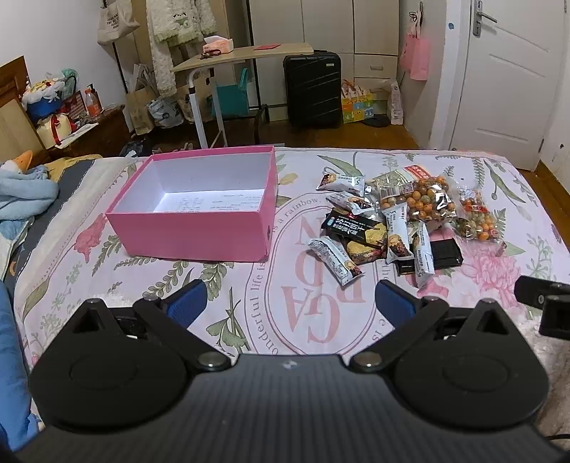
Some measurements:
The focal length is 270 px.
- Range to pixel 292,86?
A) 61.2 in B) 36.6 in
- A) 61.2 in
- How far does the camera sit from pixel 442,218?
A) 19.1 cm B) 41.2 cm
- B) 41.2 cm
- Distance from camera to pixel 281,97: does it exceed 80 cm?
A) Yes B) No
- A) Yes
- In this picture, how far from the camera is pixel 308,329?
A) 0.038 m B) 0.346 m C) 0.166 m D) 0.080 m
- B) 0.346 m
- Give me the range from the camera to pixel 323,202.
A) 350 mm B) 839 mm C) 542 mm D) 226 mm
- C) 542 mm
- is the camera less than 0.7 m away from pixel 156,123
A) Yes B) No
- B) No
